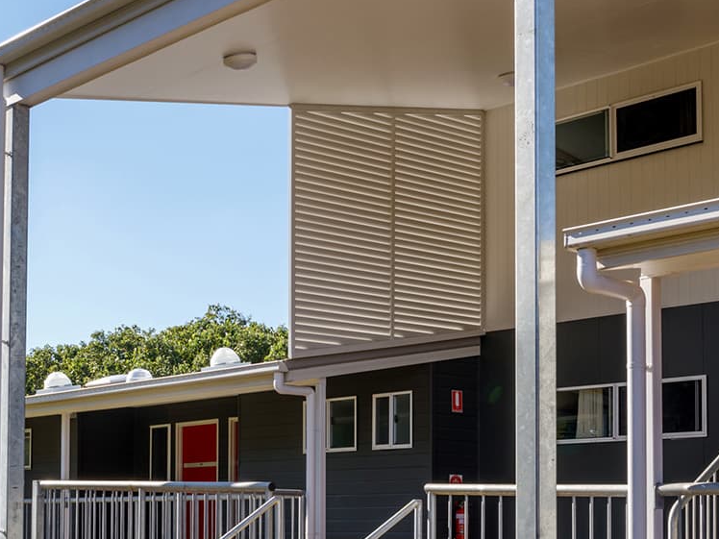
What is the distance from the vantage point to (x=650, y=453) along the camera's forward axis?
8.26 meters

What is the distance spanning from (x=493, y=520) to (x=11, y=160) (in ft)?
19.7

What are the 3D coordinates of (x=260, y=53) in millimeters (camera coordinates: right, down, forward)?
(-872, -1892, 13498)

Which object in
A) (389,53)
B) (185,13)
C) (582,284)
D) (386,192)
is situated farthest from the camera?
(386,192)

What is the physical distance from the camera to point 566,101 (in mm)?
14892

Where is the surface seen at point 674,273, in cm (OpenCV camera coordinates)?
(178, 2, 875)

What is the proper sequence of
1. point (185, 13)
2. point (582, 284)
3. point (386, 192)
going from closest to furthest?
point (582, 284)
point (185, 13)
point (386, 192)

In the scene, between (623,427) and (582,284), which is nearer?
(582,284)

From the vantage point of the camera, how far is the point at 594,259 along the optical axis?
8713 millimetres

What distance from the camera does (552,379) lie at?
27.7 feet

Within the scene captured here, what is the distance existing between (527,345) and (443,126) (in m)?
7.83

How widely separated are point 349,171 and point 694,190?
13.5 feet

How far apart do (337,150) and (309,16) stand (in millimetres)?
3826

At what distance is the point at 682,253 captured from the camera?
27.5ft

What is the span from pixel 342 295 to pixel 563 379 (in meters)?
2.76

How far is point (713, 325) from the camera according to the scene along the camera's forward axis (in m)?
13.0

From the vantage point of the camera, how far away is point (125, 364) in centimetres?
6016

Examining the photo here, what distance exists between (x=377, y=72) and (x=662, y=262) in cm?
634

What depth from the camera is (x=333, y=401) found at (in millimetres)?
16771

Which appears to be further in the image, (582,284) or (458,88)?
(458,88)

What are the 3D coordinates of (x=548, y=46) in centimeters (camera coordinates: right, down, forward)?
(104, -123, 855)

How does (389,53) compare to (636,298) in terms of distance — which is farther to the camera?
(389,53)

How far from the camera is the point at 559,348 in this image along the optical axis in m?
14.5
